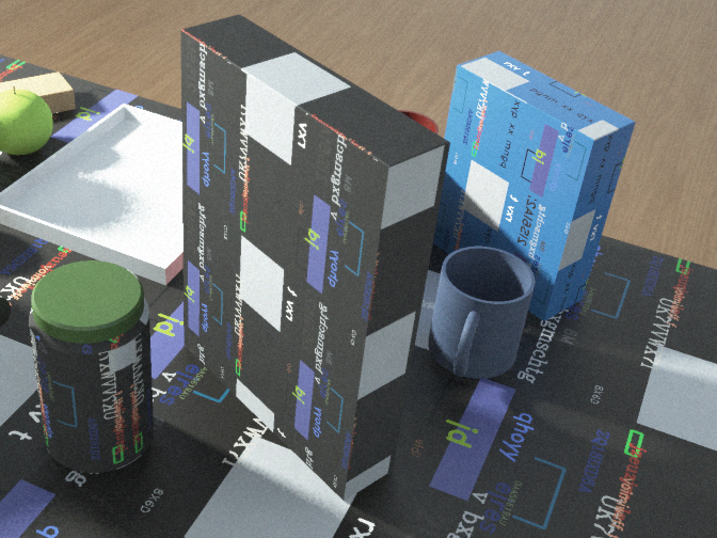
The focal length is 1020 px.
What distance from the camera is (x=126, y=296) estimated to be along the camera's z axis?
696 mm

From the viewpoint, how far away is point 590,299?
0.98 meters

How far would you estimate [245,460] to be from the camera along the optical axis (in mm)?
780

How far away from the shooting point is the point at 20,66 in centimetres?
124.3

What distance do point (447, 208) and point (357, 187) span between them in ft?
1.30

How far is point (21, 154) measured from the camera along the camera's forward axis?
1.07m

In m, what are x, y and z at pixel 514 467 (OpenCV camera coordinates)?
(0.123, 0.155, 0.803)

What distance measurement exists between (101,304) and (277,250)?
126 mm

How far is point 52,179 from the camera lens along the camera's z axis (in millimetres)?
1050

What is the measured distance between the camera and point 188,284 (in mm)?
826

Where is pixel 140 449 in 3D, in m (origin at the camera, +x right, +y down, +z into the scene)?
(-0.165, 0.136, 0.761)

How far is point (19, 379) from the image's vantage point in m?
0.82

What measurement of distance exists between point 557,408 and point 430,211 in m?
0.30

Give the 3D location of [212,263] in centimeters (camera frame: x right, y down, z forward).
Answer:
(-11.2, -0.5, 78.1)

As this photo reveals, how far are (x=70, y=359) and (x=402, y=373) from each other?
0.750 feet

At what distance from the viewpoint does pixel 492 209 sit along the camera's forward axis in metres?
0.95

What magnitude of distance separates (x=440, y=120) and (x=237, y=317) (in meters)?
2.22

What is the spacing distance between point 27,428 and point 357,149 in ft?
1.22
